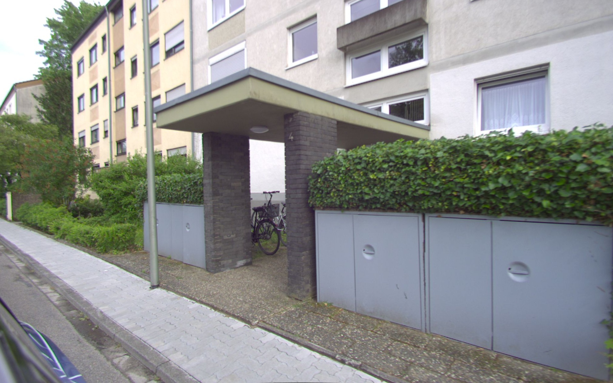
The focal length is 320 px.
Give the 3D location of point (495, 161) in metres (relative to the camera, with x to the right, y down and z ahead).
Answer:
(1.53, -0.22, 2.50)

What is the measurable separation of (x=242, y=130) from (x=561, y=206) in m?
4.04

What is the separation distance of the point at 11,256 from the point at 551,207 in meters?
10.9

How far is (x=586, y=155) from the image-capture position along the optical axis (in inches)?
84.3

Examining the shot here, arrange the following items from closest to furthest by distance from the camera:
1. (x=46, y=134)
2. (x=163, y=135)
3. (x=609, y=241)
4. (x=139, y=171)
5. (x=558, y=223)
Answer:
(x=609, y=241)
(x=558, y=223)
(x=139, y=171)
(x=163, y=135)
(x=46, y=134)

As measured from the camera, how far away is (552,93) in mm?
5691

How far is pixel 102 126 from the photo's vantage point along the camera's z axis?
21.5 m

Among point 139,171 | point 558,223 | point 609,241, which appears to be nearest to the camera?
point 609,241

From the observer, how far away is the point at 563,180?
7.38 feet

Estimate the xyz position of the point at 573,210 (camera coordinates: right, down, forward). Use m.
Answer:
(1.90, 0.14, 2.23)

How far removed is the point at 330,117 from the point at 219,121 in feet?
4.96

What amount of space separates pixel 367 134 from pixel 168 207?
490cm

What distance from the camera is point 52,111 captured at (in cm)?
3048

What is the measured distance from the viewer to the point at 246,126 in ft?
15.1

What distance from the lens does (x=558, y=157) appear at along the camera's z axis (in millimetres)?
2254

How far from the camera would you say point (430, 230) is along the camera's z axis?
2.87m

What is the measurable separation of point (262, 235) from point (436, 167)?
427cm

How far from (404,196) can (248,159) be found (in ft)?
10.8

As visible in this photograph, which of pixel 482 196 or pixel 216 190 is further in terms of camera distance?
pixel 216 190

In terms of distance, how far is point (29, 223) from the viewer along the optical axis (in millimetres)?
12031

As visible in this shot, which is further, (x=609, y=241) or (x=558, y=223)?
(x=558, y=223)

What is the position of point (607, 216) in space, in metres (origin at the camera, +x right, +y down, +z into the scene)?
(2.01, 0.17, 2.09)

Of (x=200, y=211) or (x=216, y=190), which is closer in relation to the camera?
(x=216, y=190)
